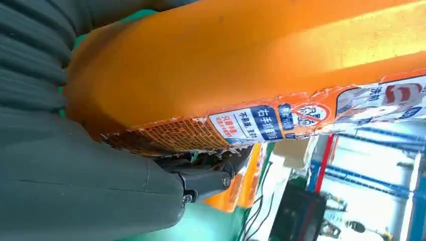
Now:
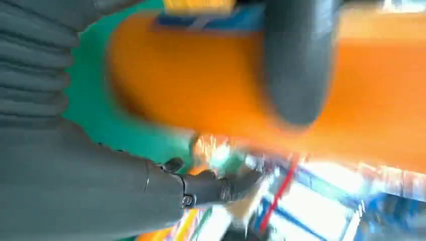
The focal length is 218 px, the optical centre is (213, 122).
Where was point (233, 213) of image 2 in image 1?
[293, 153]
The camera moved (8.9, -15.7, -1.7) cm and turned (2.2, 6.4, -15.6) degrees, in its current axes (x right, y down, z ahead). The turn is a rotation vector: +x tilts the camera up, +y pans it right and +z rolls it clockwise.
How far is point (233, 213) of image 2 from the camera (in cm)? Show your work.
In image 1: (293, 153)
Lens distortion: small
Without the rotation = (293, 153) rotated by (-2.2, -6.4, 15.6) degrees = (255, 177)
Shift in y = 177 - 213 = -36 px
Pixels from centre = 177 - 122 = 55 px
Depth = (focal length × move down - pixels from centre × move ahead) / shift = (218 × (-15.7) - 55 × (-1.7)) / (-36) = (-3422.6 - (-93.5)) / (-36) = -3329.1 / (-36) = 92.5 cm
